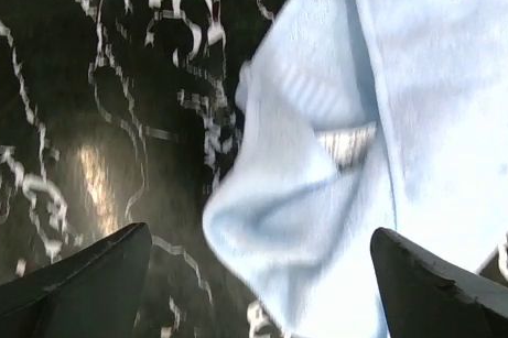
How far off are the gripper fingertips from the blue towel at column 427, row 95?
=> 12.9 centimeters
